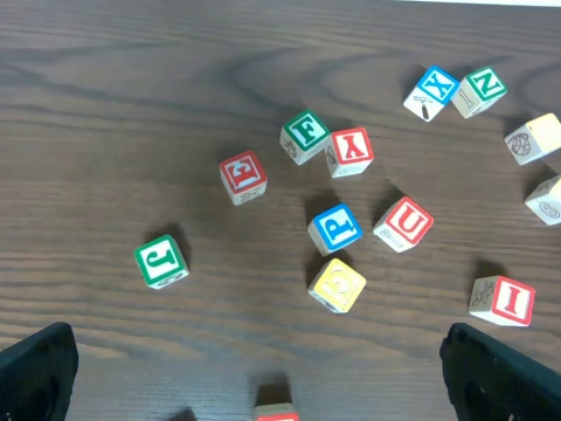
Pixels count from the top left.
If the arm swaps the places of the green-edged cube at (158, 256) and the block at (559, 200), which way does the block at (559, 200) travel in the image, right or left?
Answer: left
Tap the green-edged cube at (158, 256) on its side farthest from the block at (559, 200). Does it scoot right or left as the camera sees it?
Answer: right
